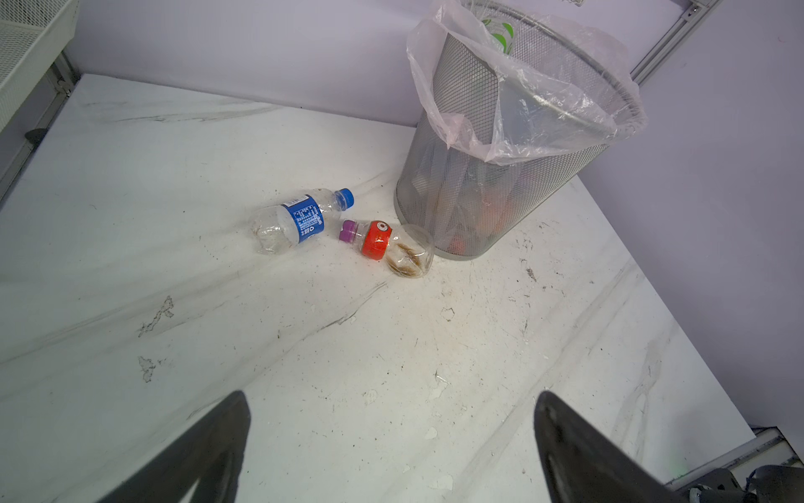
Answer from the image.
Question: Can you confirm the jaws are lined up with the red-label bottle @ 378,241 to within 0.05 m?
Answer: Nope

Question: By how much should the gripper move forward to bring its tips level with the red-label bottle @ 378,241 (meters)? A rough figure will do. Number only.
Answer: 0.31

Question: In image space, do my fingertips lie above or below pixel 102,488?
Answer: Above

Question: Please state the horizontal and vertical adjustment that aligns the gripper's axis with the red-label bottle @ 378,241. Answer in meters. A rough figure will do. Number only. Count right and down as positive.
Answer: (-0.02, 0.09)

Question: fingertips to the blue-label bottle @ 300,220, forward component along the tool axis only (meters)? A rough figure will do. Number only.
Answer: 0.30

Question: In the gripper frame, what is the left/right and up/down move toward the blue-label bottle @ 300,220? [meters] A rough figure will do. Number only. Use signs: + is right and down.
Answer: (-0.12, 0.05)

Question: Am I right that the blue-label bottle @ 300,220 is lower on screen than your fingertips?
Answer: Nope

